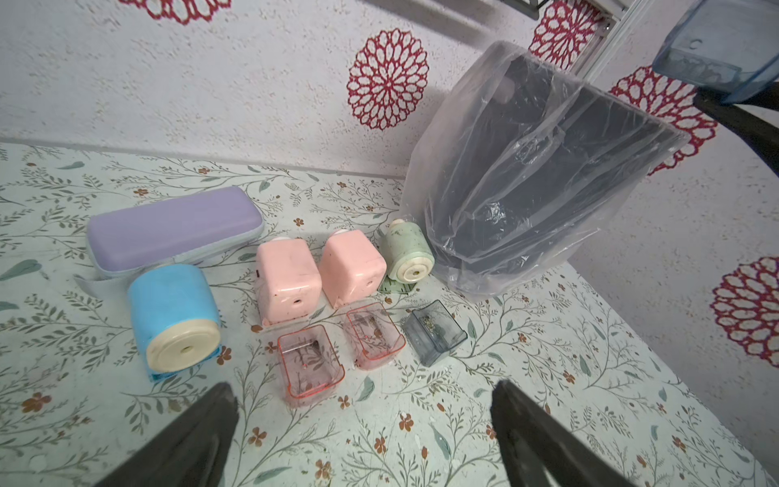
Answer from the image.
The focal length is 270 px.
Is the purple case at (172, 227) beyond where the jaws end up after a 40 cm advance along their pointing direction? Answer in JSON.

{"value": false}

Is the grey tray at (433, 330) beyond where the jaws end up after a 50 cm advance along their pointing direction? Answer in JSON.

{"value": false}

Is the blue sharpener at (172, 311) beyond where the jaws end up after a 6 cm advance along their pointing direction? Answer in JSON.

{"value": true}

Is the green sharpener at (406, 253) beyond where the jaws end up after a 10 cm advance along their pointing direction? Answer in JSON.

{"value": true}

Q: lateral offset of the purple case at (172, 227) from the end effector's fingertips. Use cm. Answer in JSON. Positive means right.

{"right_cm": -21.1}

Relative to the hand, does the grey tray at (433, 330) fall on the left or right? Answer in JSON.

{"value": "right"}

